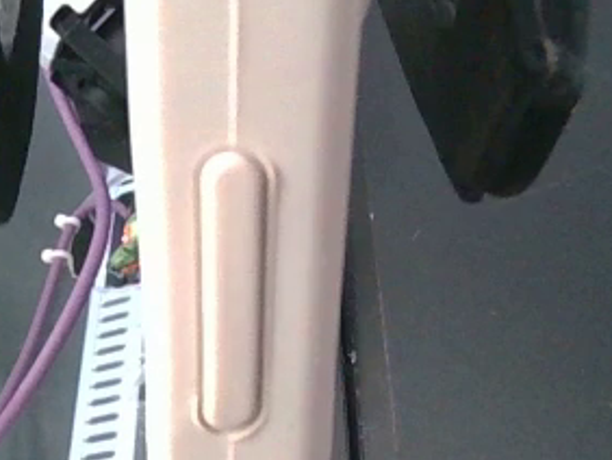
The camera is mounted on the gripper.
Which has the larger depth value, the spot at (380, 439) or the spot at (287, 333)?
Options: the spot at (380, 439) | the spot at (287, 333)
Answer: the spot at (380, 439)
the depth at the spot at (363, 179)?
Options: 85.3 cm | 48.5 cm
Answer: 48.5 cm
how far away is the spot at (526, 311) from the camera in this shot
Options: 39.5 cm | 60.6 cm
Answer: 39.5 cm
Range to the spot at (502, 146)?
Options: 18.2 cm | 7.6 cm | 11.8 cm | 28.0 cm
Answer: 7.6 cm
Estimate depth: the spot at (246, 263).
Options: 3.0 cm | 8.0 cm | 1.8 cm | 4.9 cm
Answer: 4.9 cm
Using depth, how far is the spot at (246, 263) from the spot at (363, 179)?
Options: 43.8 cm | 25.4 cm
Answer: 43.8 cm
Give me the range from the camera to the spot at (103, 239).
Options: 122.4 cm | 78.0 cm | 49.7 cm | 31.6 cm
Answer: 49.7 cm
